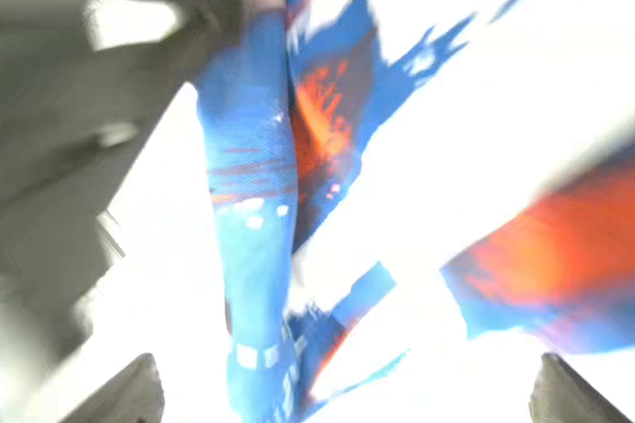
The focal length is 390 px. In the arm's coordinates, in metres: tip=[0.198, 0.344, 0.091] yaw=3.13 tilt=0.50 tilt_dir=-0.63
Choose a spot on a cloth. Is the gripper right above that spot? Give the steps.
Cloth: at (255, 167)
Going straight down, the gripper lands at: (416, 259)
Gap right in the picture ≈ -0.055 m
Gap up in the picture ≈ 0.036 m
Picture right, in the arm's axes = (cos(yaw), sin(yaw)) = (cos(3.13), sin(3.13)) = (-1.000, 0.012)
Picture up, in the arm's axes = (-sin(yaw), cos(yaw)) = (-0.012, -1.000)
Move = gap right * picture right + gap up * picture up = -0.055 * (-1.000, 0.012) + 0.036 * (-0.012, -1.000) = (0.055, -0.037) m
Target = tip + move = (0.198, 0.344) + (0.055, -0.037) = (0.253, 0.307) m
Distance to move = sqrt(0.055^2 + (-0.037)^2) = 0.066 m
Lined up (within 0.02 m)? 0.066 >= 0.02, so no
